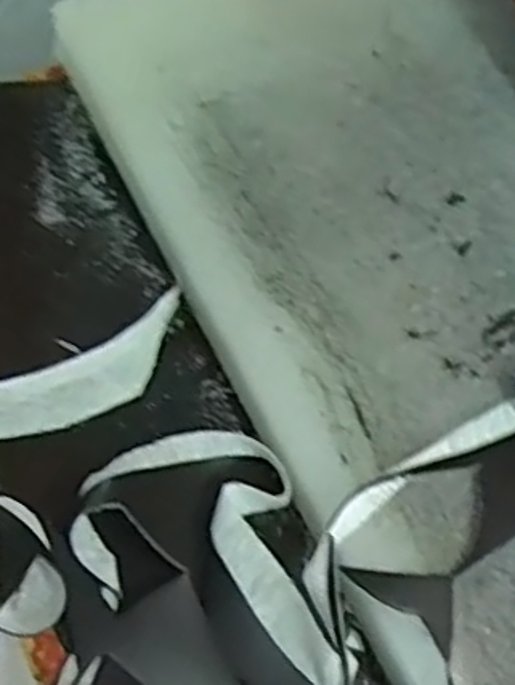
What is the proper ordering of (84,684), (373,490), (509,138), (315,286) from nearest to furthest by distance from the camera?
(84,684), (373,490), (315,286), (509,138)

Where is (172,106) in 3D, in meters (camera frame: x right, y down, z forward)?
(-0.047, -0.127, 0.531)

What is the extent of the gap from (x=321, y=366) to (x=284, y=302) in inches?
1.60

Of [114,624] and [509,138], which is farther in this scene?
[509,138]

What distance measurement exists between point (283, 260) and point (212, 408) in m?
0.087

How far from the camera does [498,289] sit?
0.505 m

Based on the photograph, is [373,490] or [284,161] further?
[284,161]

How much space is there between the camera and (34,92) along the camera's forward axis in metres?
0.554

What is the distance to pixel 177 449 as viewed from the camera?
464 mm

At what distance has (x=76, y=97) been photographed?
1.874 ft

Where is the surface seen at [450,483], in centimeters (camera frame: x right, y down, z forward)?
(9.6, 7.1, 44.8)

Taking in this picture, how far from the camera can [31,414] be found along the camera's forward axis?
1.472ft

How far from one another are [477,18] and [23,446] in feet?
1.204

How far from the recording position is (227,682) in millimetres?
422

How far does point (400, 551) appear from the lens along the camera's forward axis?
1.419 ft

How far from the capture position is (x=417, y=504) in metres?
0.442

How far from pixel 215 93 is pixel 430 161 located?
126 mm

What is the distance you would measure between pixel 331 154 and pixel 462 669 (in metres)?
0.291

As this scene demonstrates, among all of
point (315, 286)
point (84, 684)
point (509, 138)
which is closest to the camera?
point (84, 684)

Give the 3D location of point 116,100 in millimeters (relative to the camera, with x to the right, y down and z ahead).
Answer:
(-79, -132, 537)

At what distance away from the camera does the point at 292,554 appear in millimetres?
465

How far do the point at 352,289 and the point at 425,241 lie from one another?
51 mm

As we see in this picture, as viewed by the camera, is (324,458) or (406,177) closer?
(324,458)
